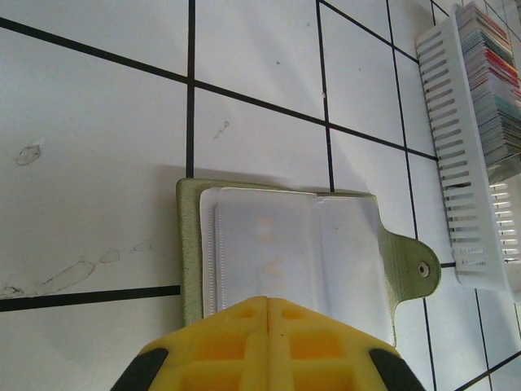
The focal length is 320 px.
gap fingertips the white slotted tray at column 456, row 187 ... 263mm.
fingertip-to-card holder at column 301, row 261 lateral offset ... 20mm to the right.
the card holder at column 301, row 261 axial distance ahead of gripper ... 65mm.
